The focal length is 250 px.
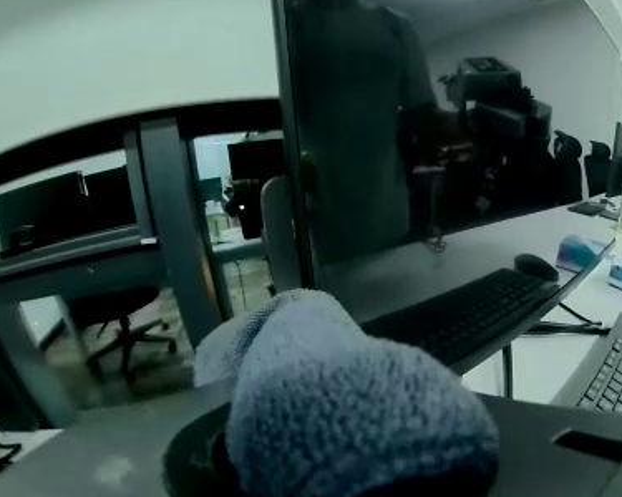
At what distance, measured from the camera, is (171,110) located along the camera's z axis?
0.400 m

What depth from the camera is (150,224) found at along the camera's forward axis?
47.4 cm

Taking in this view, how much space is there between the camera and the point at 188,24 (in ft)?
1.157

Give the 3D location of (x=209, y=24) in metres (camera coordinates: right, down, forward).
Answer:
(-0.198, -0.433, 0.365)

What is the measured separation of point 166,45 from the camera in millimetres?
353

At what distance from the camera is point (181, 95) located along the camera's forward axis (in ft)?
1.274

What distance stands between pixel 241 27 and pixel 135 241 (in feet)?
1.614

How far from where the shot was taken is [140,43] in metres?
0.335

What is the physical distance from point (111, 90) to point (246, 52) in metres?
0.264

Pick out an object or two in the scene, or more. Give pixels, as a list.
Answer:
- cloth [347, 424]

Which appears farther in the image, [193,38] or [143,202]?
[143,202]

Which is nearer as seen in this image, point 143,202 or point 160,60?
point 160,60

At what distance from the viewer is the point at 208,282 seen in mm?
522

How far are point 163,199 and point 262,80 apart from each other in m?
0.306

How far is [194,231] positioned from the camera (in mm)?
492

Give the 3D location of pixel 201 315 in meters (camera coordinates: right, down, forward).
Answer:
(-0.244, 0.151, 0.526)

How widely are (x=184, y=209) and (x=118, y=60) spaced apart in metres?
0.323
